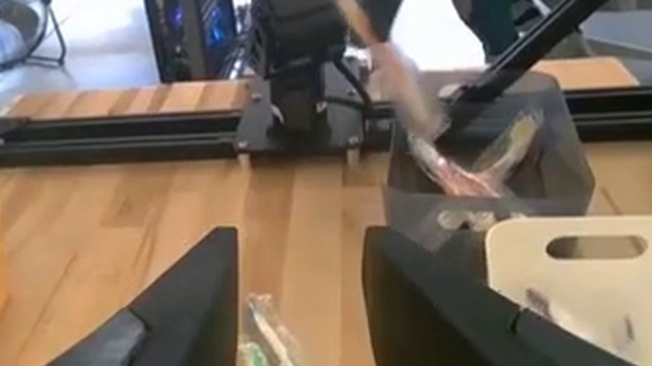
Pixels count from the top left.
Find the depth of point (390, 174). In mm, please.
583mm
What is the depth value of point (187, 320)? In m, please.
0.070m
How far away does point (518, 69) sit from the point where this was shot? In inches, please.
23.0in
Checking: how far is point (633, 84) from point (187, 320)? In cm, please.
70.5cm
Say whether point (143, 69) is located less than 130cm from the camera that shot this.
no
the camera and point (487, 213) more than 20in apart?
no
